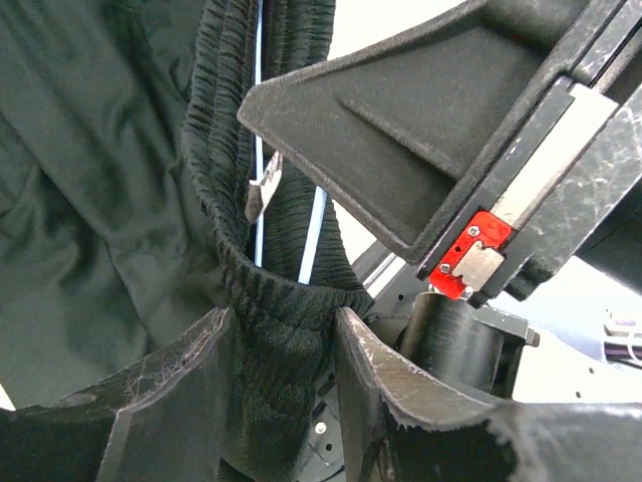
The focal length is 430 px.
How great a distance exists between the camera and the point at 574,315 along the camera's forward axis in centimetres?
52.4

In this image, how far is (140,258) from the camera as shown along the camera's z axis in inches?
10.99

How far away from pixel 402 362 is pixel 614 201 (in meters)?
0.051

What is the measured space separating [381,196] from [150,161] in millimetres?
229

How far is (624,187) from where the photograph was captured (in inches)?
3.01

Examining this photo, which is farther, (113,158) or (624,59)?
(113,158)

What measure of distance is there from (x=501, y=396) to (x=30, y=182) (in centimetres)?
32.3

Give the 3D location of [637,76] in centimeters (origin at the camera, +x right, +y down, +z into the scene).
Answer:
(6.0, -3.1, 8.3)

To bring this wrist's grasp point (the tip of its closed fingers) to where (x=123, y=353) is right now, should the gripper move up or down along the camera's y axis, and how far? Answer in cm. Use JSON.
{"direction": "down", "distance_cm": 4.6}

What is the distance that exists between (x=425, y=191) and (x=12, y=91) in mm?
273

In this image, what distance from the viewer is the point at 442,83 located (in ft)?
0.356

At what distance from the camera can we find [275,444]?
0.158 meters

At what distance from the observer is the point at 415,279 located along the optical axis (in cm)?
41.8

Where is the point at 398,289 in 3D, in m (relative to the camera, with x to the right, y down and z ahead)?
(0.073, 0.046, 0.410)

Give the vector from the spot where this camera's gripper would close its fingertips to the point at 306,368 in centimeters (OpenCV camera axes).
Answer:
(0.8, 1.7, 0.1)

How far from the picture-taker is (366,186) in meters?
0.117

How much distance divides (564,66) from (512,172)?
0.023 metres

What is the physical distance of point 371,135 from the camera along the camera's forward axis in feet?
0.388

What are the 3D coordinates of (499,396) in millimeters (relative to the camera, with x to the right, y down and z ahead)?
(108, 94, 263)

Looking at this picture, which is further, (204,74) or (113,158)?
(113,158)

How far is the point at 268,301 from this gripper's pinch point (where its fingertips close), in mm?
11

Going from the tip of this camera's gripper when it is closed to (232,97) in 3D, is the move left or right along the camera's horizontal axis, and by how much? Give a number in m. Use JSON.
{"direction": "left", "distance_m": 0.028}

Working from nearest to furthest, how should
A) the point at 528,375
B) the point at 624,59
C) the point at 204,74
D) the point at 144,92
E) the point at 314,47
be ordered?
the point at 624,59, the point at 204,74, the point at 314,47, the point at 528,375, the point at 144,92

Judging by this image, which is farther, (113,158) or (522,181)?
(113,158)

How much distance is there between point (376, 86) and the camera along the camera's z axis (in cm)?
11.7

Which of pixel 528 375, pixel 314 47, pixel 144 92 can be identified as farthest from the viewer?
pixel 144 92

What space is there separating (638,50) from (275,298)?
10.9 centimetres
